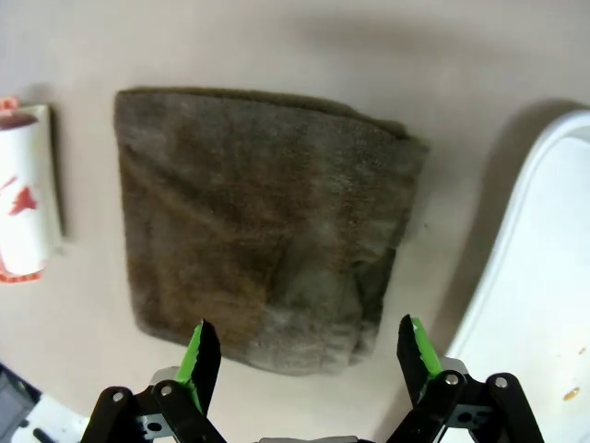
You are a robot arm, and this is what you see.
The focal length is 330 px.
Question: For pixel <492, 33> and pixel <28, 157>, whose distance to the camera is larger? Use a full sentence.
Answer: Of the two, pixel <492, 33> and pixel <28, 157>, the farther is pixel <28, 157>.

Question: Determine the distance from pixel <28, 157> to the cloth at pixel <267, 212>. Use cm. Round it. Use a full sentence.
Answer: Measured in 3D, the distance from pixel <28, 157> to the cloth at pixel <267, 212> is 16 cm.

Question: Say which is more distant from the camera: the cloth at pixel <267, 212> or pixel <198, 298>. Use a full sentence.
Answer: Of the cloth at pixel <267, 212> and pixel <198, 298>, the one farther from the camera is pixel <198, 298>.

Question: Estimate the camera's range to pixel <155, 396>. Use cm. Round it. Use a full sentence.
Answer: The camera depth at pixel <155, 396> is 9 cm.

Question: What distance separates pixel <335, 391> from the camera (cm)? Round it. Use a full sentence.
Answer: The camera's distance to pixel <335, 391> comes out to 23 cm.

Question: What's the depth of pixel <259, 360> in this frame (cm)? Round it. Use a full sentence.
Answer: The camera is separated from pixel <259, 360> by 21 cm.

